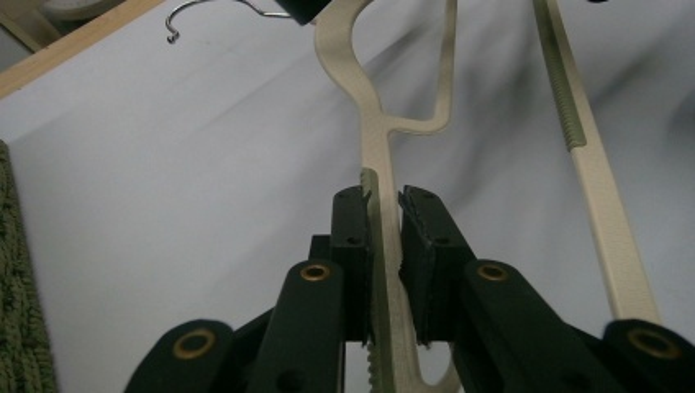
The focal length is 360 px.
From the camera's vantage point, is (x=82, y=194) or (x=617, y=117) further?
(x=82, y=194)

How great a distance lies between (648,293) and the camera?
0.075m

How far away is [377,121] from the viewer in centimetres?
12.9

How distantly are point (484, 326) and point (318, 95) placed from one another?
0.727 feet

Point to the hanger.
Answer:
[372, 140]

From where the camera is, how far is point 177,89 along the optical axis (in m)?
0.354

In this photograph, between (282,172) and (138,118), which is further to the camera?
(138,118)

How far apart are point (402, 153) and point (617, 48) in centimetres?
11.7

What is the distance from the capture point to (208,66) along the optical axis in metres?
0.342

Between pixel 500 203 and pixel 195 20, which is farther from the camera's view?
pixel 195 20

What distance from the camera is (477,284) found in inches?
2.73

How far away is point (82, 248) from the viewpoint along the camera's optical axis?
0.330m

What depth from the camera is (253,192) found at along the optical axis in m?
0.254

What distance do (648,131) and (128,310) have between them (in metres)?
0.341

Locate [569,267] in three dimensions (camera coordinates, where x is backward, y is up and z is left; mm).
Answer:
(-151, -31, -96)

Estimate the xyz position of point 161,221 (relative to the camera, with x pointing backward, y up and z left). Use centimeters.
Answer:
(-29.0, -2.1, 15.2)

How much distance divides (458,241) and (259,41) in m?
0.300

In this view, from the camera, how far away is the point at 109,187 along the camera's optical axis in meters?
0.347
